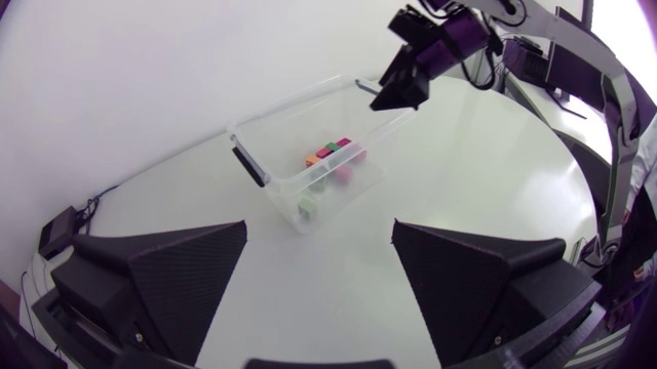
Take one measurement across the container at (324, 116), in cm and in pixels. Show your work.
Physical span ≈ 23.8 cm
Edge pixels: (296, 95), (366, 189)
Apparent span = √((366 - 296)² + (189 - 95)²) = 117 px
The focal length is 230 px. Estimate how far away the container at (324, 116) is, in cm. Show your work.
Depth = focal length · physical span / apparent span = 230 · 23.8 / 117 = 46.8 cm
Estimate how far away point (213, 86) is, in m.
0.560
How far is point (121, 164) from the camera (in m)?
0.515
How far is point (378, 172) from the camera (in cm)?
50.4
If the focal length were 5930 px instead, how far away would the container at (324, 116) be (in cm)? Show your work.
Depth = focal length · physical span / apparent span = 5930 · 23.8 / 117 = 1206.3 cm
